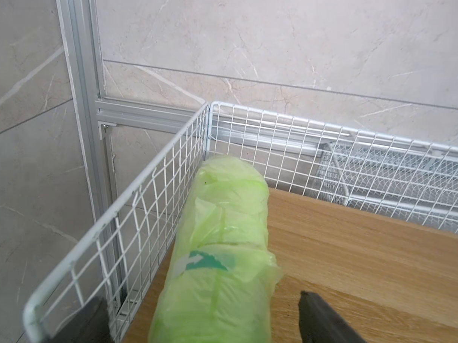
Operator: Measure the gap from the fingertips to the green roll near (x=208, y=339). In cm, please.
Robot: From the end effector fingertips to the green roll it is 1.6 cm.
